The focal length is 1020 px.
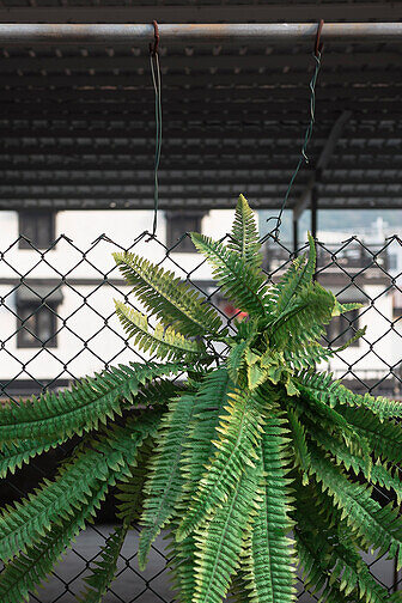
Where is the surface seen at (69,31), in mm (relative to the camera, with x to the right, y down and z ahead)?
(-229, -471, 1796)

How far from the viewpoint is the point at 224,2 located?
5066 mm

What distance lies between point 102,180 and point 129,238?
21.0ft

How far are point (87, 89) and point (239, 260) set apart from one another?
580 cm

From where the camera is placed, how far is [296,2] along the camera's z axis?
5062mm

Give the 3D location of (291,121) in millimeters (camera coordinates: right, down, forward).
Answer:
(711, -1417, 8108)

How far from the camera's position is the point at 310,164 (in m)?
10.3

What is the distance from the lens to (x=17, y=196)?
12974 mm

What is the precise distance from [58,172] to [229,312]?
9961 millimetres

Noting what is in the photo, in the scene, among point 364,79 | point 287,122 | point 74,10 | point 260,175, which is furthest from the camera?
point 260,175

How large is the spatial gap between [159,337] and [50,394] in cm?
18

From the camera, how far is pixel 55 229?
18.9 m

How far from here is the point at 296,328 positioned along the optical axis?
149 centimetres

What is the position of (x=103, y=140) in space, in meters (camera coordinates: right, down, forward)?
(-0.88, -1.44, 9.22)

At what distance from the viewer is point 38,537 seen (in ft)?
4.94

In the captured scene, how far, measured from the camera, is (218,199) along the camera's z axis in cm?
1269

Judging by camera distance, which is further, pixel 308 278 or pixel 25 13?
pixel 25 13

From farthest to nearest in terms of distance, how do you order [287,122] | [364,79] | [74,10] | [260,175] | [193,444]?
[260,175] → [287,122] → [364,79] → [74,10] → [193,444]

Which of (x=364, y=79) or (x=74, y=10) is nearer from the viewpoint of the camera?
(x=74, y=10)

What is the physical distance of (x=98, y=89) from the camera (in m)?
7.11

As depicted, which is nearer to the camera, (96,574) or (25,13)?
(96,574)

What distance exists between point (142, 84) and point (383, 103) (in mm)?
2055

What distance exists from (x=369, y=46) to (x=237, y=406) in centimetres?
485
